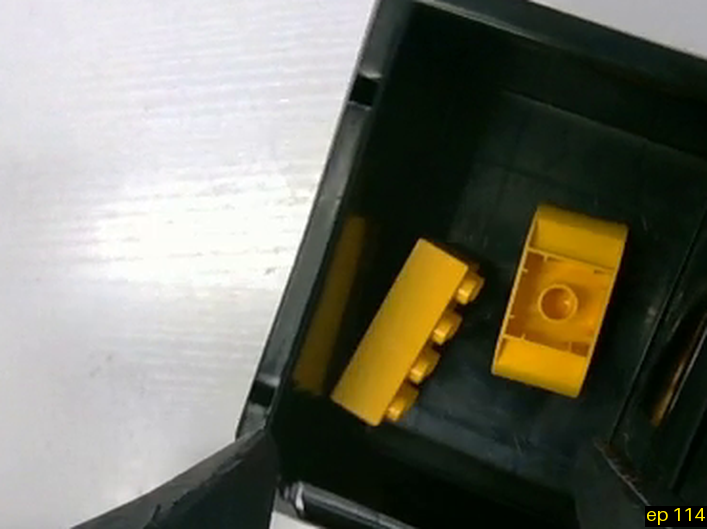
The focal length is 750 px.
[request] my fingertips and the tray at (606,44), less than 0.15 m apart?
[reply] Yes
